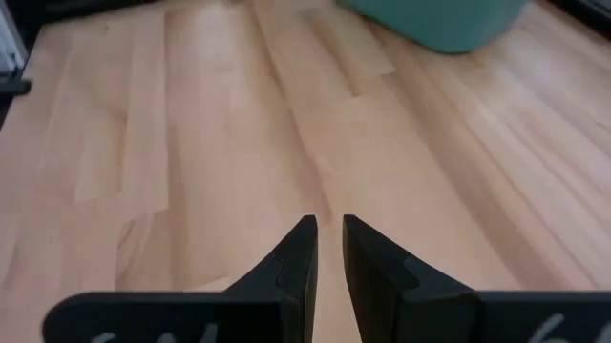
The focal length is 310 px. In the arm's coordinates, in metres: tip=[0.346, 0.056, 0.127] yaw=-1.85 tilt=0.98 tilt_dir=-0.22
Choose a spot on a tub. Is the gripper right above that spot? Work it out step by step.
Tub: pixel (431, 23)
Spot straight below the gripper: (334, 311)
Gap right in the picture ≈ 0.124 m
Gap up in the picture ≈ 0.292 m
Picture right, in the arm's axes = (cos(yaw), sin(yaw)) = (cos(-1.85), sin(-1.85)) = (-0.276, -0.961)
Picture up, in the arm's axes = (-sin(yaw), cos(yaw)) = (0.961, -0.276)
Move = gap right × picture right + gap up × picture up = 0.124 × (-0.276, -0.961) + 0.292 × (0.961, -0.276) = (0.246, -0.200) m
Goal = tip + move = (0.346, 0.056) + (0.246, -0.200) = (0.592, -0.144) m
Distance to move = √(0.246² + (-0.200)²) = 0.317 m
Lined up (within 0.02 m)? 0.317 ≥ 0.02, so no
